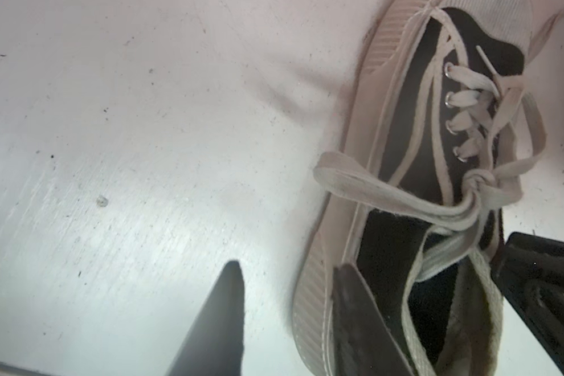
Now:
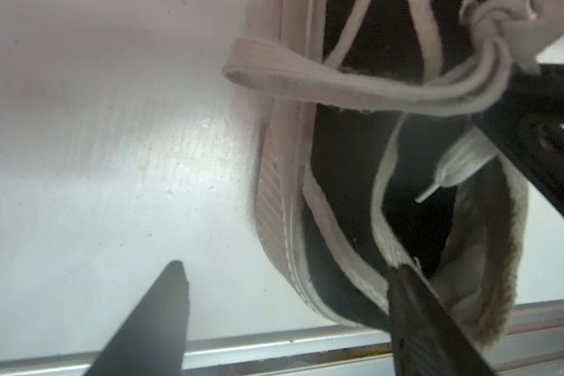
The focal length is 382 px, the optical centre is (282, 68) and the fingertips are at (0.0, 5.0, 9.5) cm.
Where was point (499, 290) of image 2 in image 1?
out of view
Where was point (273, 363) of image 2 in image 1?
out of view
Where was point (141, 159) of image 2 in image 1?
[227, 233]
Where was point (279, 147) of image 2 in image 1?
[327, 247]
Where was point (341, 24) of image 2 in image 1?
[393, 169]
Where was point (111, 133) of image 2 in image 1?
[214, 208]
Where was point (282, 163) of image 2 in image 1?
[329, 260]
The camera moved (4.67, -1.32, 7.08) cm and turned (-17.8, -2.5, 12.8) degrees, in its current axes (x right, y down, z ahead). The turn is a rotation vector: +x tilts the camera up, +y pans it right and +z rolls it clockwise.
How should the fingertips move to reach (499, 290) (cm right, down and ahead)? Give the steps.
In image 1: out of view, so can't triangulate
Depth by eye ≈ 12.6 cm
Right of the camera ≈ 7.2 cm
Down from the camera ≈ 6.9 cm
From the fingertips = (right, down, depth) - fingertips = (7.2, 6.9, 12.6) - (0.0, 5.0, 9.5) = (7.2, 1.9, 3.1) cm
Is that point where the fingertips would close? no
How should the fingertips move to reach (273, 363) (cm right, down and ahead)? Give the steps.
In image 1: out of view, so can't triangulate
Depth by eye ≈ 19.7 cm
Right of the camera ≈ -0.4 cm
Down from the camera ≈ 14.2 cm
From the fingertips = (right, down, depth) - fingertips = (-0.4, 14.2, 19.7) - (0.0, 5.0, 9.5) = (-0.4, 9.2, 10.2) cm
Is that point where the fingertips would close? no
